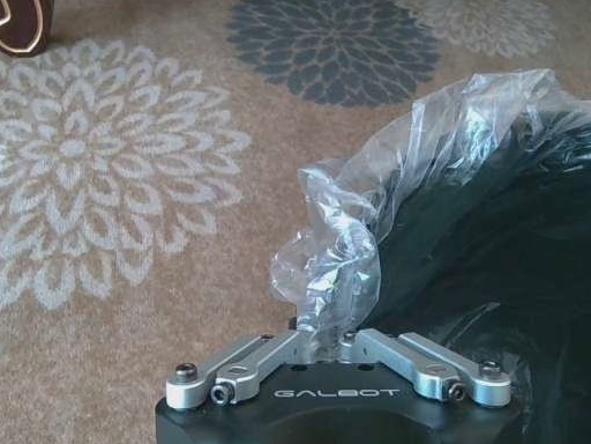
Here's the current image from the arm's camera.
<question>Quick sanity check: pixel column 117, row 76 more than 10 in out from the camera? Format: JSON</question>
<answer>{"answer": true}</answer>
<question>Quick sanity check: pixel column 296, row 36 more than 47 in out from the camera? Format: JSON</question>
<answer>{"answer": false}</answer>
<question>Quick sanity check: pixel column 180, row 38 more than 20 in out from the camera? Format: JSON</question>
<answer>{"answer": true}</answer>
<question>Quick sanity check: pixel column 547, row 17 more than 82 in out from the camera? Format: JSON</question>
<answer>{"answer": false}</answer>
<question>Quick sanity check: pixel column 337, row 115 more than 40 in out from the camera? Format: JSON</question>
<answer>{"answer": false}</answer>
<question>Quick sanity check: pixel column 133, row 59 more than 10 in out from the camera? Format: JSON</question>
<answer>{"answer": true}</answer>
